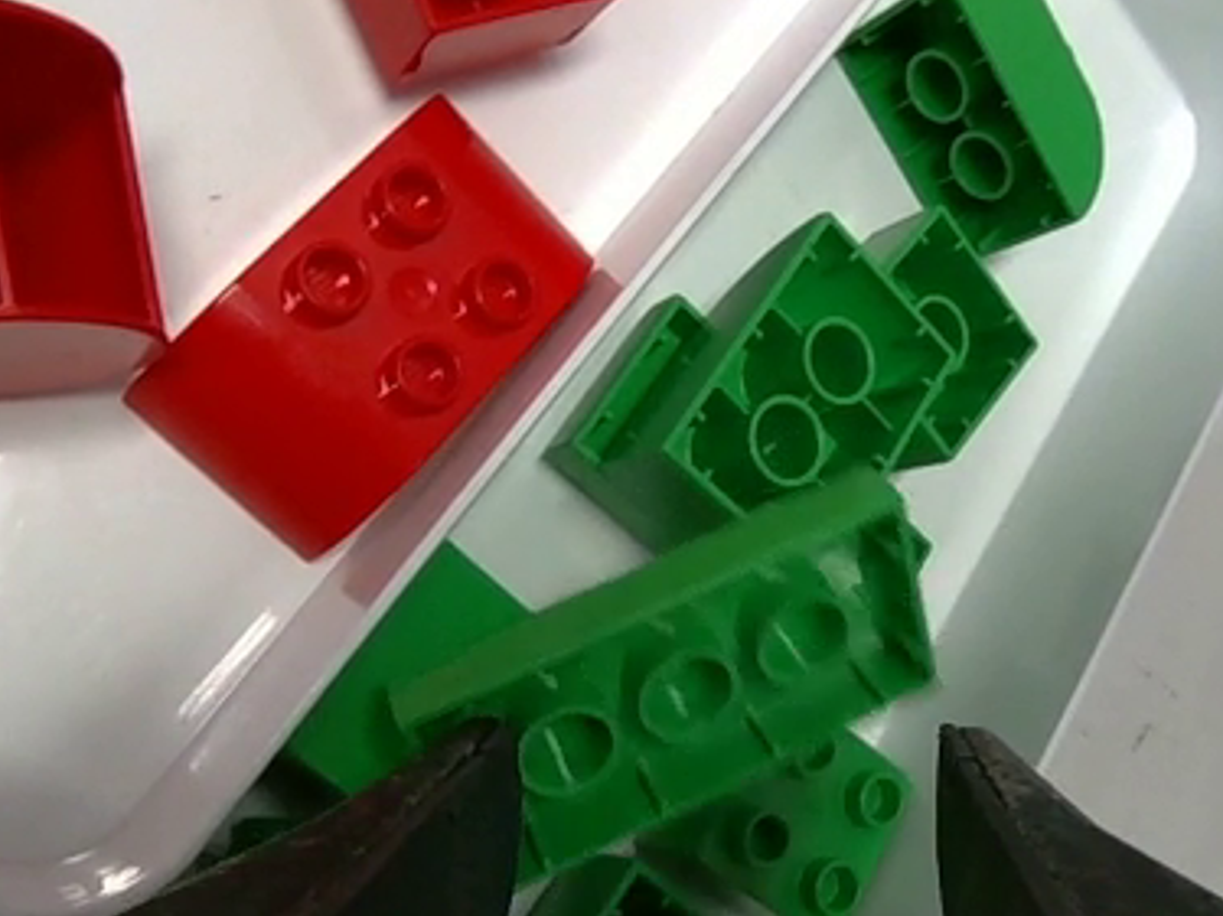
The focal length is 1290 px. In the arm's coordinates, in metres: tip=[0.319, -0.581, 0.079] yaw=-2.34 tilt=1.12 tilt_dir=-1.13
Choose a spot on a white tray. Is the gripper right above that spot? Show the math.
White tray: at (34, 653)
Spot straight below the gripper: (659, 752)
Gap right in the picture ~ -0.067 m
Gap up in the picture ~ 0.012 m
Picture right, in the arm's axes = (cos(yaw), sin(yaw)) = (cos(-2.34), sin(-2.34)) = (-0.696, -0.718)
Picture up, in the arm's axes = (-sin(yaw), cos(yaw)) = (0.718, -0.696)
Move = gap right * picture right + gap up * picture up = -0.067 * (-0.696, -0.718) + 0.012 * (0.718, -0.696) = (0.055, 0.040) m
New position = tip + move = (0.319, -0.581) + (0.055, 0.040) = (0.374, -0.541) m
Length of the move = sqrt(0.055**2 + 0.040**2) = 0.068 m
Lined up (within 0.02 m)? 0.068 >= 0.02, so no
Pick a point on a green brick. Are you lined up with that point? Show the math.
Green brick: at (657, 692)
Spot straight below the gripper: (659, 752)
Gap right in the picture ~ -0.002 m
Gap up in the picture ~ 0.008 m
Picture right, in the arm's axes = (cos(yaw), sin(yaw)) = (cos(-2.34), sin(-2.34)) = (-0.696, -0.718)
Picture up, in the arm's axes = (-sin(yaw), cos(yaw)) = (0.718, -0.696)
Move = gap right * picture right + gap up * picture up = -0.002 * (-0.696, -0.718) + 0.008 * (0.718, -0.696) = (0.007, -0.004) m
New position = tip + move = (0.319, -0.581) + (0.007, -0.004) = (0.326, -0.585) m
Length of the move = sqrt(0.007**2 + (-0.004)**2) = 0.008 m
Lined up (within 0.02 m)? 0.008 < 0.02, so yes
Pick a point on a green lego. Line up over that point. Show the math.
Green lego: at (970, 83)
Spot straight below the gripper: (659, 752)
Gap right in the picture ~ 0.067 m
Gap up in the picture ~ 0.116 m
Picture right, in the arm's axes = (cos(yaw), sin(yaw)) = (cos(-2.34), sin(-2.34)) = (-0.696, -0.718)
Picture up, in the arm's axes = (-sin(yaw), cos(yaw)) = (0.718, -0.696)
Move = gap right * picture right + gap up * picture up = 0.067 * (-0.696, -0.718) + 0.116 * (0.718, -0.696) = (0.037, -0.129) m
New position = tip + move = (0.319, -0.581) + (0.037, -0.129) = (0.356, -0.710) m
Length of the move = sqrt(0.037**2 + (-0.129)**2) = 0.134 m
Lined up to begin with (within 0.02 m)? 0.134 >= 0.02, so no
